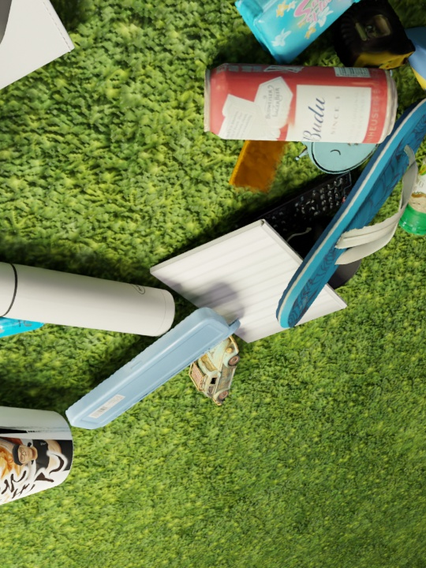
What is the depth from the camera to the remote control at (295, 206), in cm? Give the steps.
Edges: (238, 227), (359, 173)
True size across the line of sight ≈ 14.9 cm
Size in the image = √((359 - 238)² + (227 - 173)²) = 133 px
Focal length ≈ 720 px
Distance from the camera = focal length × true size / size in the image = 720 × 14.9 / 133 = 80.7 cm
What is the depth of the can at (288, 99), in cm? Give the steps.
Edges: (204, 101), (397, 106)
True size across the line of sight ≈ 17.4 cm
Size in the image = √((397 - 204)² + (106 - 101)²) = 193 px
Distance from the camera = focal length × true size / size in the image = 720 × 17.4 / 193 = 64.9 cm
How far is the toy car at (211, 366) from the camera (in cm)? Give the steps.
Edges: (192, 380), (238, 349)
True size across the line of sight ≈ 7.1 cm
Size in the image = √((238 - 192)² + (380 - 349)²) = 55 px
Distance from the camera = focal length × true size / size in the image = 720 × 7.1 / 55 = 92.9 cm
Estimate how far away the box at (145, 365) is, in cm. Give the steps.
Edges: (71, 424), (222, 316)
True size across the line of sight ≈ 21.5 cm
Size in the image = √((222 - 71)² + (424 - 316)²) = 186 px
Distance from the camera = focal length × true size / size in the image = 720 × 21.5 / 186 = 83.2 cm
